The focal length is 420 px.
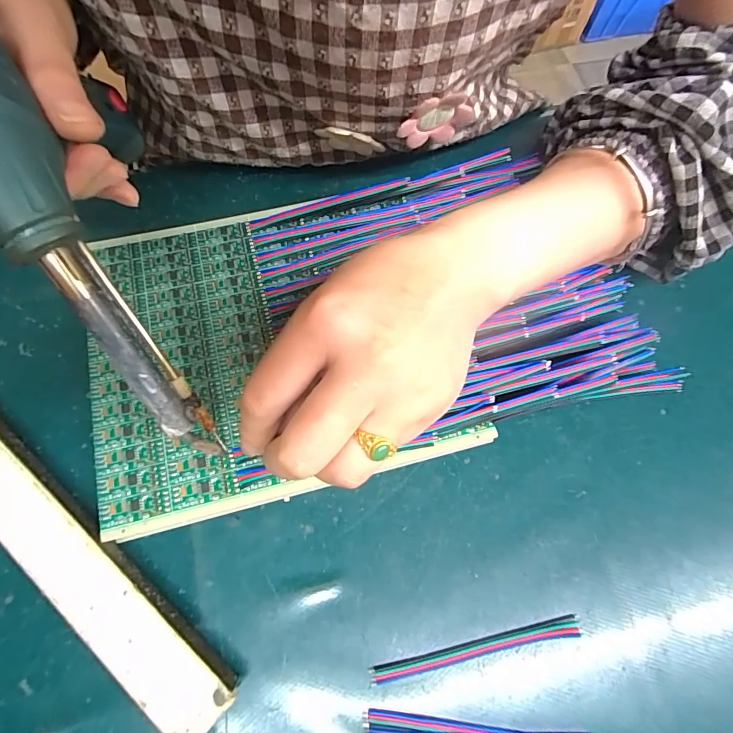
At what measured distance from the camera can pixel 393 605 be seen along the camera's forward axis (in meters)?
0.200

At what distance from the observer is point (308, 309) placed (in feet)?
0.488

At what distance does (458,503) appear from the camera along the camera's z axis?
0.218 m

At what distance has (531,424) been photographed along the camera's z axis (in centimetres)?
23.8

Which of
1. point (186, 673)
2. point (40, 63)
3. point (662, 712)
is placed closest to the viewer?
point (40, 63)

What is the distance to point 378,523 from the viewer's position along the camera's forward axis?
0.698 ft

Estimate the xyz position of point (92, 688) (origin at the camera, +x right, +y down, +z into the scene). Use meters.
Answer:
(-0.120, 0.140, 0.177)

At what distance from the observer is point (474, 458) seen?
0.748ft

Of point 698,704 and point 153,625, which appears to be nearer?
point 153,625

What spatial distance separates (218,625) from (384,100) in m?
0.257

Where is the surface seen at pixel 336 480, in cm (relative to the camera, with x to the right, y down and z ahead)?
(-1.2, 4.3, 16.1)

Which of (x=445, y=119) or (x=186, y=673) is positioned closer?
(x=186, y=673)

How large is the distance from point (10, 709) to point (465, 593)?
206 mm

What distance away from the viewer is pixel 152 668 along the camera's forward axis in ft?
0.554

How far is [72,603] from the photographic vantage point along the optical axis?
0.173m

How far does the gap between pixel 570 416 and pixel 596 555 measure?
6.9 cm

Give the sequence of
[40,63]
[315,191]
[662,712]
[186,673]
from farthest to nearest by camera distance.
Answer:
[315,191], [662,712], [186,673], [40,63]

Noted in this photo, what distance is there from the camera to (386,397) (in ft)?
0.494

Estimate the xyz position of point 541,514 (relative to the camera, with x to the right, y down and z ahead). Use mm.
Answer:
(86, 74, 220)

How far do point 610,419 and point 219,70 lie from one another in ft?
0.890

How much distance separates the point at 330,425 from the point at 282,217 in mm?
164
